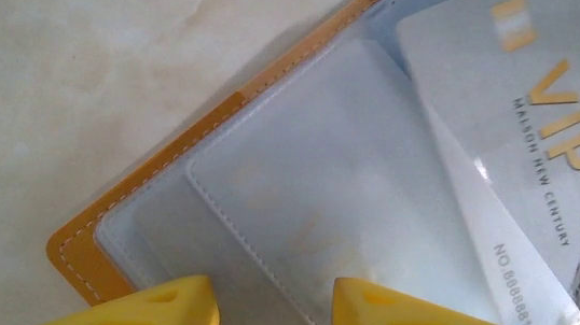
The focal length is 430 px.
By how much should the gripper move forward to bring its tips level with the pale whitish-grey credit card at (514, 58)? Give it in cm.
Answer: ~3.1 cm
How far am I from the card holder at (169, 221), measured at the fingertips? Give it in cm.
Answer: ~2.9 cm
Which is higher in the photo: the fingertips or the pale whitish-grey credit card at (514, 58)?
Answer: the pale whitish-grey credit card at (514, 58)
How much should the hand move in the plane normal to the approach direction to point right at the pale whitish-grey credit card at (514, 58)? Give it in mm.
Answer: right 59 mm and up 46 mm
